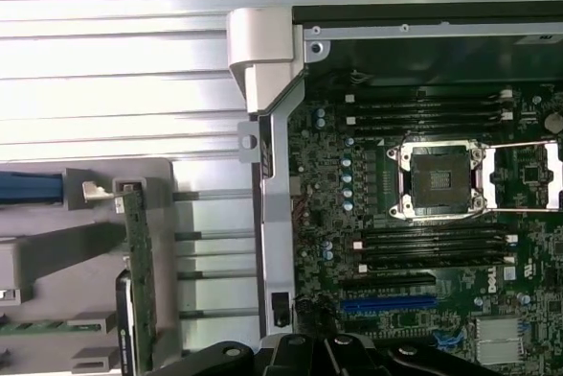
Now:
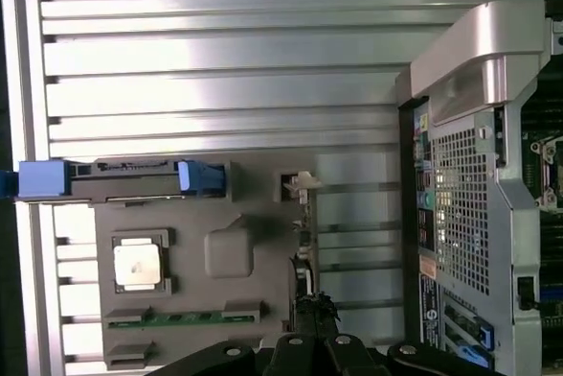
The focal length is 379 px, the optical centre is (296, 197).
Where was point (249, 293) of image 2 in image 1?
[105, 300]
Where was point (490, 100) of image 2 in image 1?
[250, 109]
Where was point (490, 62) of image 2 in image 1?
[248, 71]
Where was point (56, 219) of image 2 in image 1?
out of view
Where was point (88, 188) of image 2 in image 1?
out of view
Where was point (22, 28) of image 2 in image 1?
out of view
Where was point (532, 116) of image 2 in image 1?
[389, 122]
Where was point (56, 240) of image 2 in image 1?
out of view
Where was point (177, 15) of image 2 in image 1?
[31, 21]
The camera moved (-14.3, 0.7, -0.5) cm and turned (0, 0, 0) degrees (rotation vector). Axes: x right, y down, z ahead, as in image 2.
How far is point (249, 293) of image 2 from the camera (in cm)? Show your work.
In image 1: (105, 300)
Lens distortion: small
Corrected for the turn = (105, 300) rotated by (0, 0, 0) degrees = (105, 300)
Parallax in x = 105 - 249 = -144 px
Pixels from centre = 105 - 296 = -191 px
Depth = (focal length * move right - pixels from centre * move ahead) / parallax = (379 * (-14.3) - (-191) * (-0.5)) / (-144) = (-5419.7 - 95.5) / (-144) = -5515.2 / (-144) = 38.3 cm
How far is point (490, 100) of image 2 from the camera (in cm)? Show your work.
In image 1: (250, 109)
Lens distortion: small
Corrected for the turn = (250, 109) rotated by (0, 0, 0) degrees = (250, 109)
Parallax in x = 250 - 490 = -240 px
Pixels from centre = 250 - 296 = -46 px
Depth = (focal length * move right - pixels from centre * move ahead) / parallax = (379 * (-14.3) - (-46) * (-0.5)) / (-240) = (-5419.7 - 23) / (-240) = -5442.7 / (-240) = 22.7 cm
